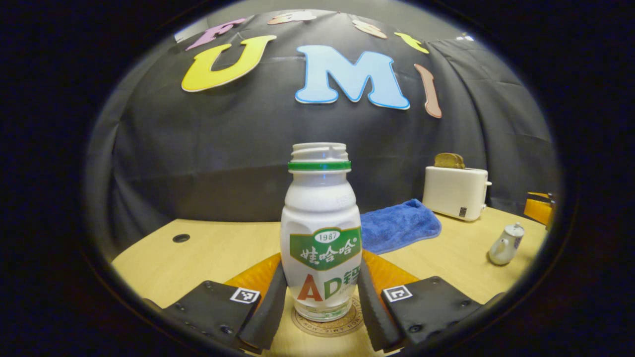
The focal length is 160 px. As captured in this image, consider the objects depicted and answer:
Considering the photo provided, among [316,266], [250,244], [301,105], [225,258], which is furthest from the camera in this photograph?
[301,105]

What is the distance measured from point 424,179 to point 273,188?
48.9cm

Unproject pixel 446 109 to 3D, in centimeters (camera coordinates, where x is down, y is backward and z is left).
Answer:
(-33.8, -44.2, -52.1)

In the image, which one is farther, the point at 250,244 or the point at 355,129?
the point at 355,129

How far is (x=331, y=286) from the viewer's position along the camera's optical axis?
88 millimetres

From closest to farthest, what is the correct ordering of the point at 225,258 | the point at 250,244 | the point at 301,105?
the point at 225,258 < the point at 250,244 < the point at 301,105

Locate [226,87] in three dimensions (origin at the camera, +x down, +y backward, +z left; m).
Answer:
(-0.307, -0.321, 0.269)

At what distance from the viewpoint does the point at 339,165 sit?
3.50 inches

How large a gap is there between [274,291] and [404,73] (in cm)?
70.1

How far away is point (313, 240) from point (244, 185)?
37.0 centimetres

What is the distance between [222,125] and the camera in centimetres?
34.8

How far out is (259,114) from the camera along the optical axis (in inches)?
14.05

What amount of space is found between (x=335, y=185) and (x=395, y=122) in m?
0.441

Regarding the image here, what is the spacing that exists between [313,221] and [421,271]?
239mm

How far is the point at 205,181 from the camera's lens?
37.6cm

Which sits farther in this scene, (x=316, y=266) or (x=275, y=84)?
(x=275, y=84)

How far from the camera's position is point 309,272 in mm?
86

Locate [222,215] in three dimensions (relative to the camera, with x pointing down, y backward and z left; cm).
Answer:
(11.7, -40.7, 29.5)

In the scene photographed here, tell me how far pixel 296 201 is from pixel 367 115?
40.9 cm

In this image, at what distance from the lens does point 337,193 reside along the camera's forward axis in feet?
0.292

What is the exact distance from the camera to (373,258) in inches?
4.43

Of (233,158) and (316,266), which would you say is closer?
(316,266)

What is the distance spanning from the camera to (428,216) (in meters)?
0.323
